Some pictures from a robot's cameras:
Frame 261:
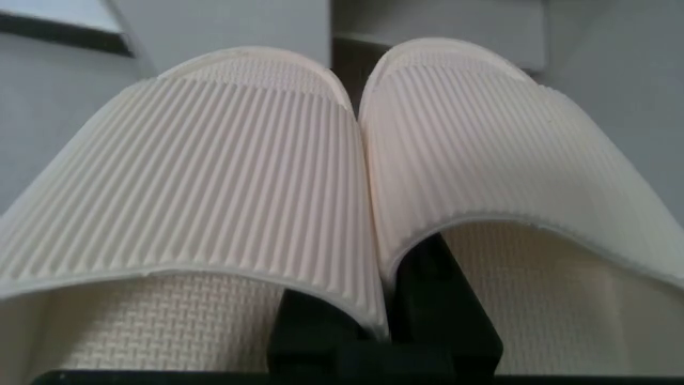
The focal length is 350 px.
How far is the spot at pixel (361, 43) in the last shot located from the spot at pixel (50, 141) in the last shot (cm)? about 41.5 centimeters
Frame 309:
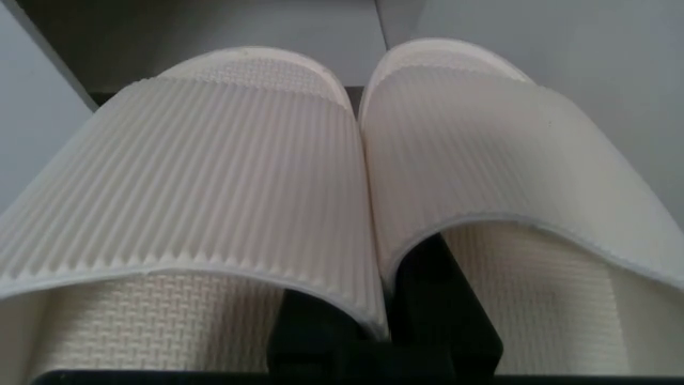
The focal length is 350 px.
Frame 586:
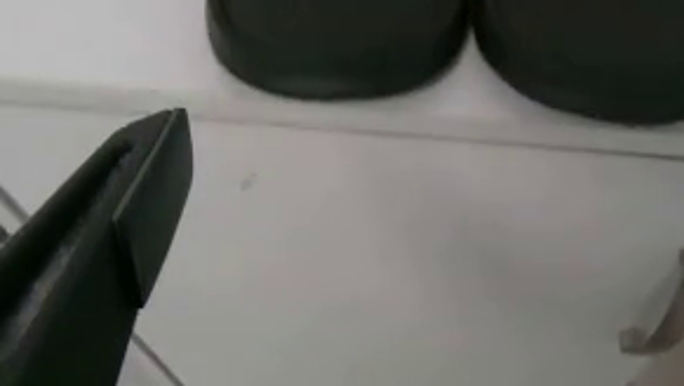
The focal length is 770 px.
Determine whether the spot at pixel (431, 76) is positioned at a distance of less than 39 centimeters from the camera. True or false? true
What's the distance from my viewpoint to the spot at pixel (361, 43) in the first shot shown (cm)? about 44.9 centimeters
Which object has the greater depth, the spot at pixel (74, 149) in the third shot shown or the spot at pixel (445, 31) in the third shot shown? the spot at pixel (74, 149) in the third shot shown
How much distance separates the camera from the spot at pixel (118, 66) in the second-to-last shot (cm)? about 32.7 centimeters
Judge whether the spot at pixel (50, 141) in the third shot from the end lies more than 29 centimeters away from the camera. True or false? true
